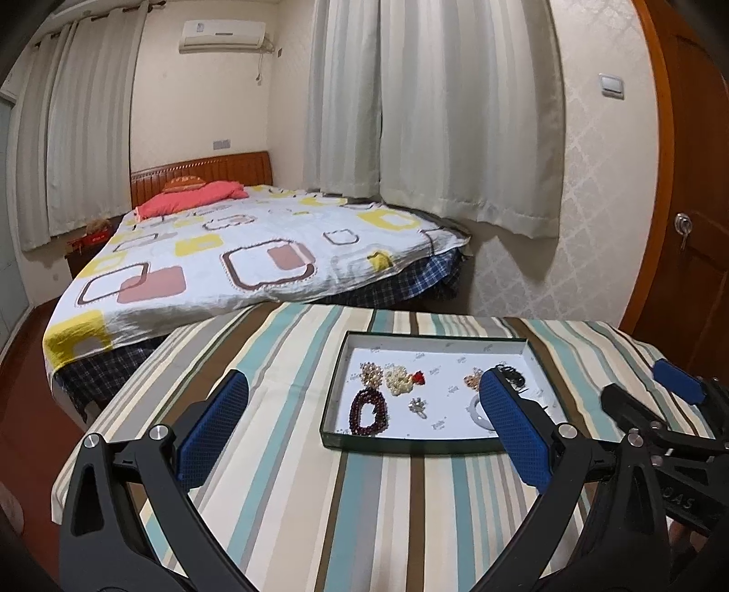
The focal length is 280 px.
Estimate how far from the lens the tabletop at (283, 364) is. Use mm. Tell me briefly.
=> It's roughly 435 millimetres from the lens.
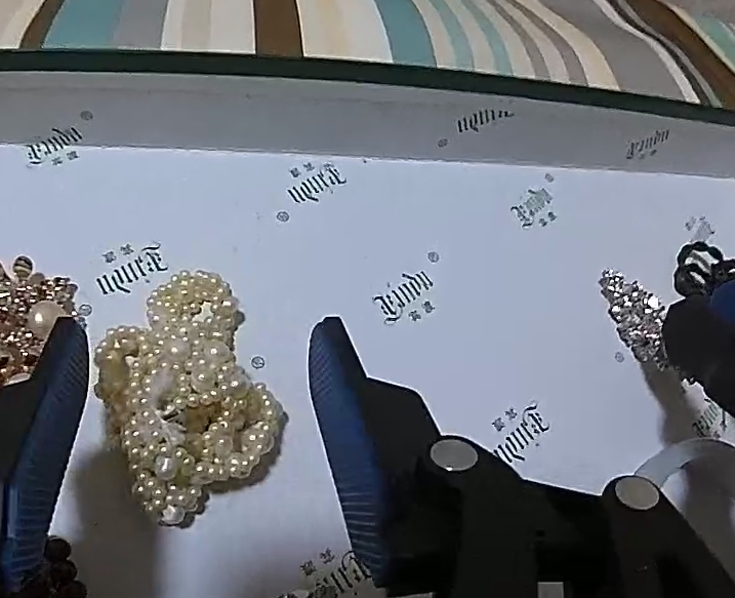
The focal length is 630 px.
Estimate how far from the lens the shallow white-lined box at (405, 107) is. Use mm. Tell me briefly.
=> It's roughly 177 millimetres from the lens.
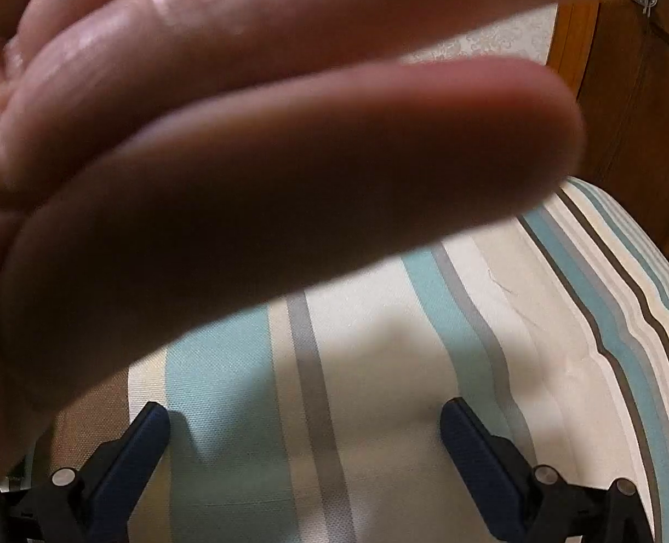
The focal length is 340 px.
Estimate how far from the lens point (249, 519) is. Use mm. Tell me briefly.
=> It's roughly 80 millimetres from the lens.
